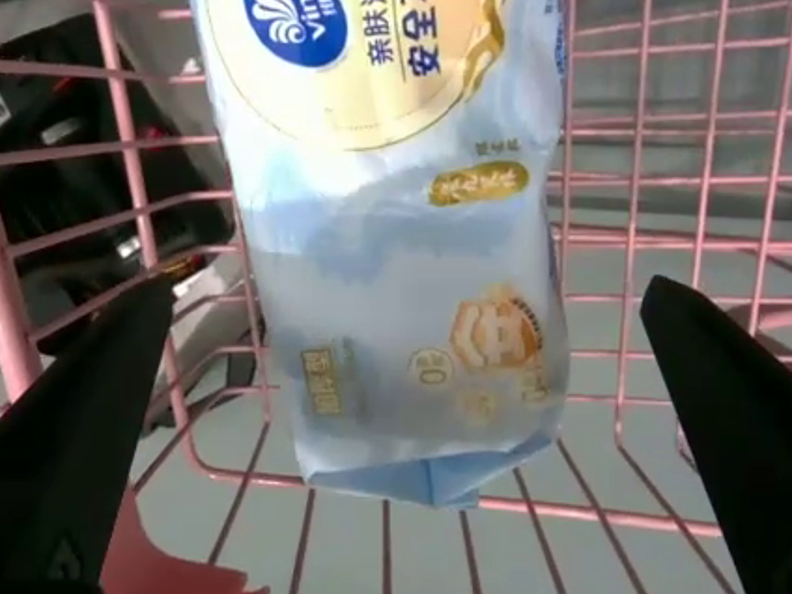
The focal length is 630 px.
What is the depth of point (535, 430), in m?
0.149
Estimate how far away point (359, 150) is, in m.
0.135
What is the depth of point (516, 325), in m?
0.140
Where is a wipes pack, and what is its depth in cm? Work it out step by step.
Location: (396, 264)
Edge pixels: (248, 247), (551, 243)
Span in the image = sqrt((551 - 248)**2 + (247 - 243)**2) = 303 px
True span ~ 6.9 cm
Distance = focal length * true span / span in the image = 630 * 6.9 / 303 = 14.3 cm
